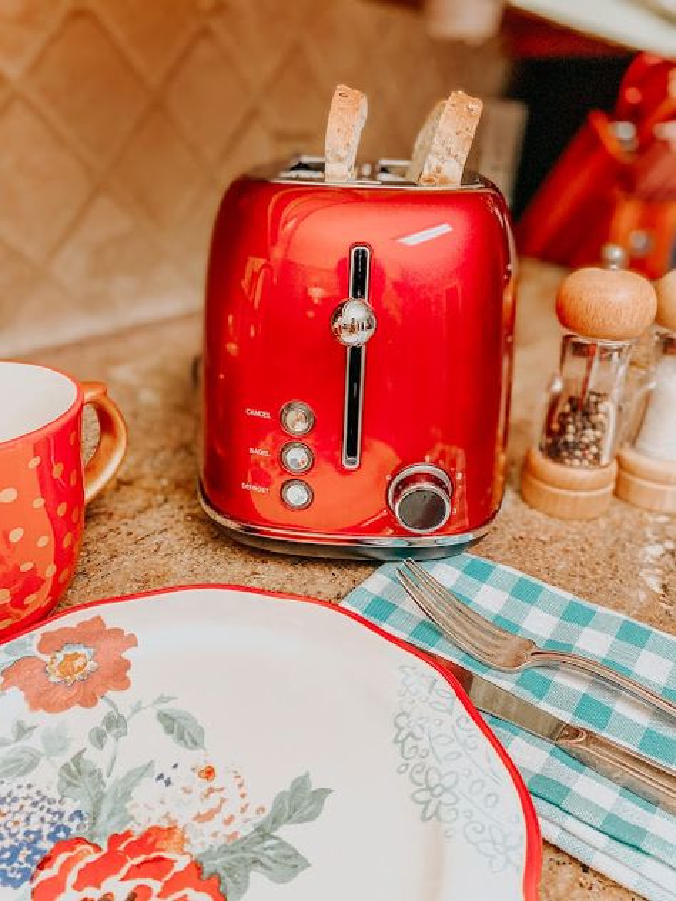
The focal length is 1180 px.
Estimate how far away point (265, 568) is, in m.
0.613
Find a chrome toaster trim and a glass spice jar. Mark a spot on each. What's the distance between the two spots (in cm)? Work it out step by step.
Chrome toaster trim: pixel (342, 542), depth: about 59.5 cm
Glass spice jar: pixel (588, 391), depth: about 67.5 cm
Difference in the image plane: about 16.2 cm
Depth difference = 67.5 - 59.5 = 8.0 cm
Total distance = sqrt(difference in the image plane^2 + depth difference^2) = sqrt(16.2^2 + 8.0^2) = 18.1 cm
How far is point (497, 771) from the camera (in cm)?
47.7
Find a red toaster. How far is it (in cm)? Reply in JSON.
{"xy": [357, 362], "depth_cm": 56.4}
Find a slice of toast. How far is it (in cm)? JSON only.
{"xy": [344, 133], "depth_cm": 57.1}
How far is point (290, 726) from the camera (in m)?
0.511
